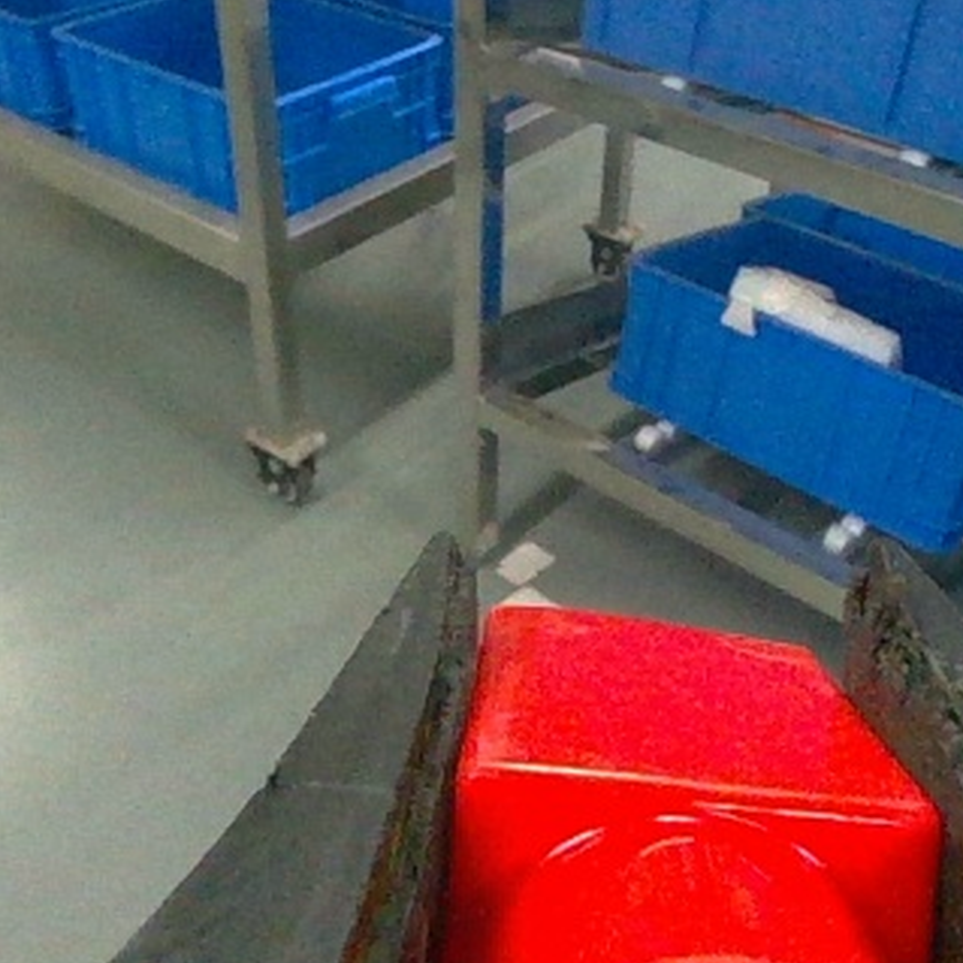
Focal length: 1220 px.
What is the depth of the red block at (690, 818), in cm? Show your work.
Actual size ~ 3.1 cm
Edges: (457, 799), (939, 840)
Size in the image = sqrt((939 - 457)**2 + (840 - 799)**2) = 484 px
Depth = focal length * actual size / size in the image = 1220 * 3.1 / 484 = 7.8 cm
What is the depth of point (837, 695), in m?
0.095
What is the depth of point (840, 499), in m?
1.247
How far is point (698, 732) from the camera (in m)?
0.085
